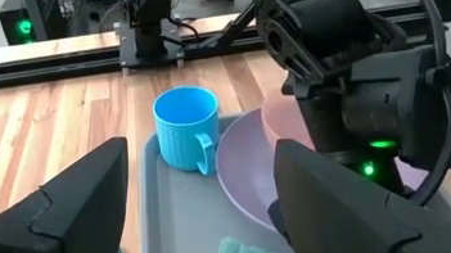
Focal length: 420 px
Q: Give the along-axis distance from the fingertip plane to the blue cup. Tell me briefly.
A: 37.2 cm from the fingertips.
